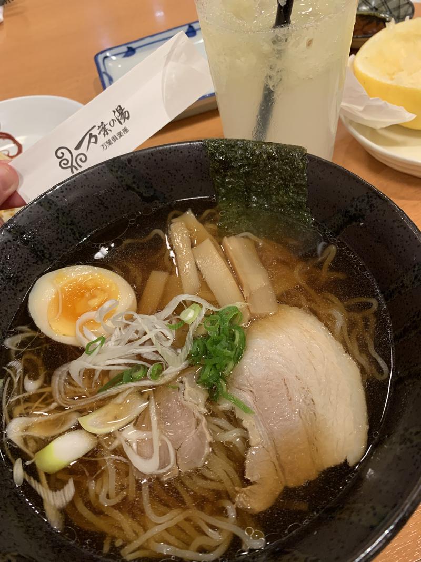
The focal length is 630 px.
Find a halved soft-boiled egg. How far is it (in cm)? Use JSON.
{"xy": [76, 300], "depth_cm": 33.2}
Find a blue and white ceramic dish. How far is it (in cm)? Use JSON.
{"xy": [144, 48], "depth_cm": 48.9}
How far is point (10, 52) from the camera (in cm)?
53.8
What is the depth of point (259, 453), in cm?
27.8
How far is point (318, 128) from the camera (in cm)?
35.5
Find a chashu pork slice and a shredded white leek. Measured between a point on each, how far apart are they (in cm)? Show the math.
Chashu pork slice: at (297, 404), depth ≈ 29.0 cm
Shredded white leek: at (132, 348), depth ≈ 29.5 cm
Gap across the image ≈ 8.1 cm
Depth gap = 29.5 - 29.0 = 0.5 cm
Distance = sqrt(gap across the image^2 + depth gap^2) = sqrt(8.1^2 + 0.5^2) = 8.1 cm
